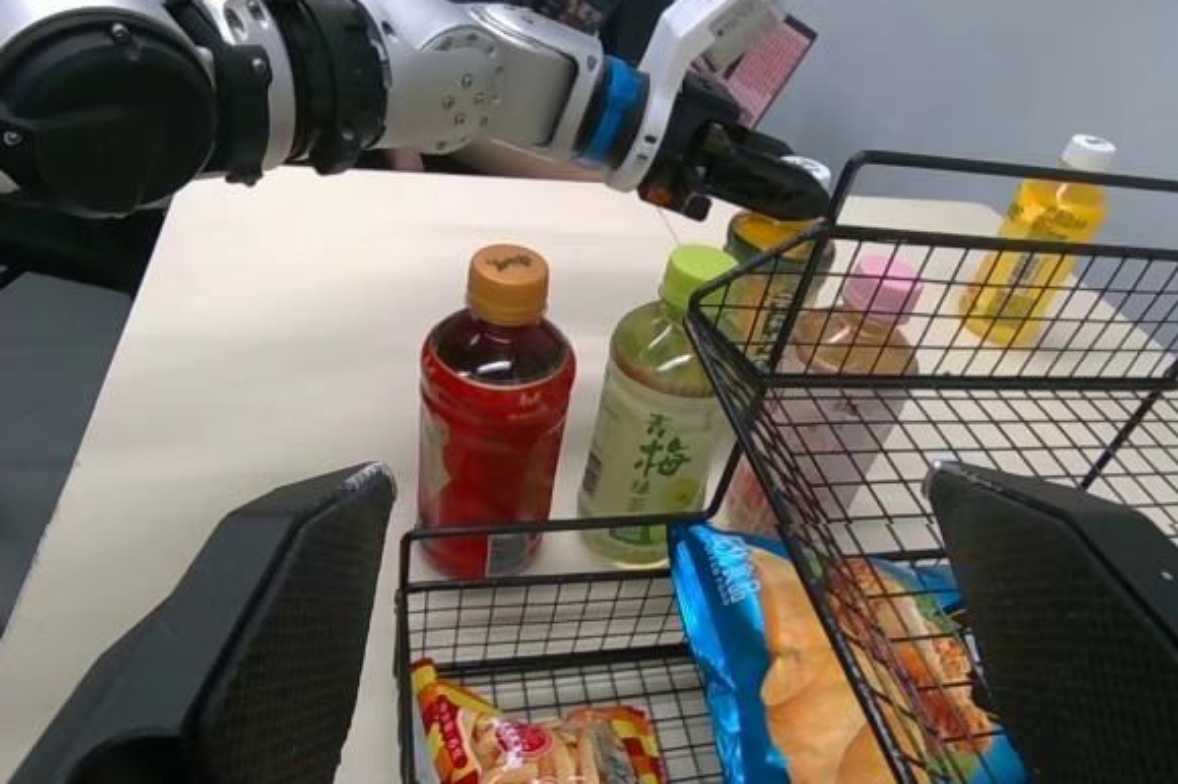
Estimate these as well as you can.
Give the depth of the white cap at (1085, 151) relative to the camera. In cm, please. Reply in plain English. The depth is 54.0 centimetres.
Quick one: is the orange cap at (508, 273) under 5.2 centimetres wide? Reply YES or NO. YES
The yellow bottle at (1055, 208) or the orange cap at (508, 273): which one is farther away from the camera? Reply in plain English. The yellow bottle.
